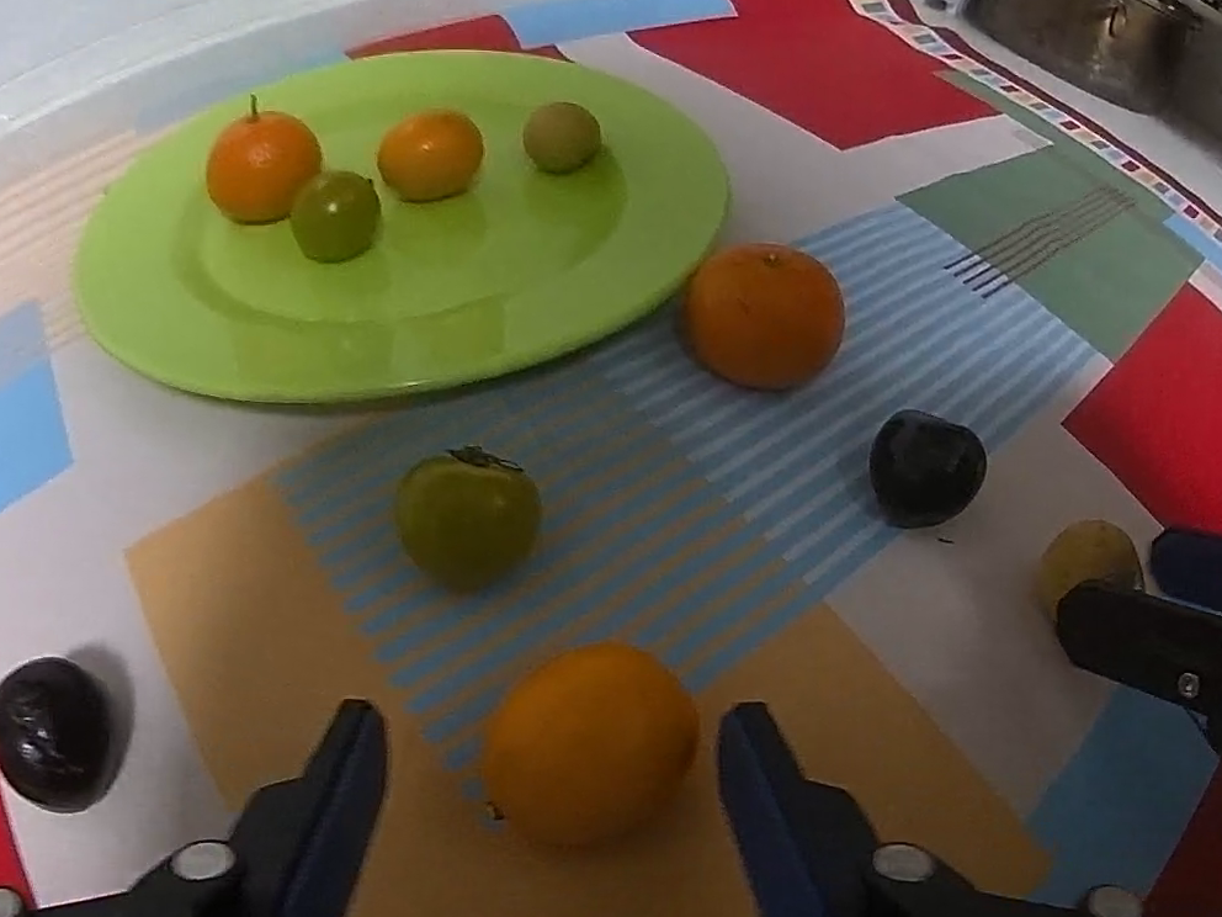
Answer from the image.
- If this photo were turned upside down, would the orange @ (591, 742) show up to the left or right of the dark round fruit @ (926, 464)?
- right
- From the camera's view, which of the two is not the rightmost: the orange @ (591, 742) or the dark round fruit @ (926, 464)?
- the orange
